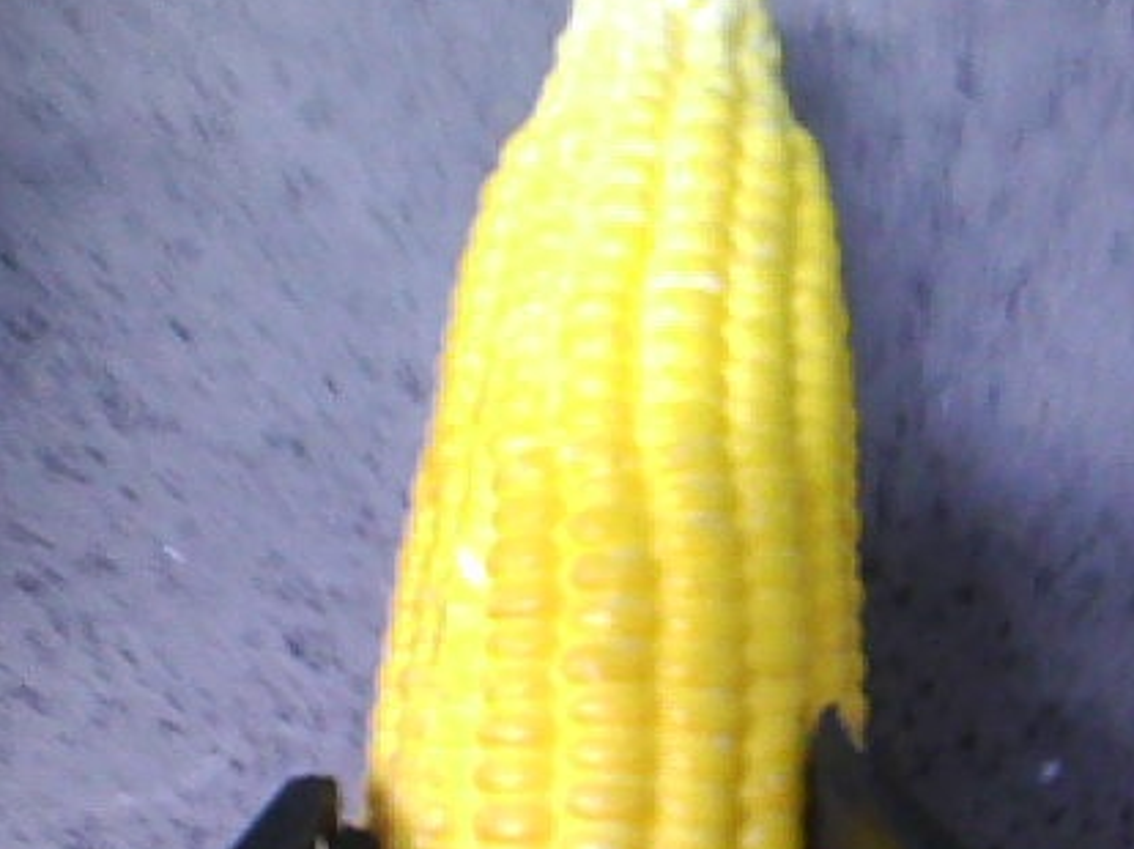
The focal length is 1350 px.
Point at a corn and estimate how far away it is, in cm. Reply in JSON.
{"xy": [636, 647], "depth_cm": 10.2}
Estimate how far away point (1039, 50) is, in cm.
19.4
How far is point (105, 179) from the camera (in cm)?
21.5
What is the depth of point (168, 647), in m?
0.191
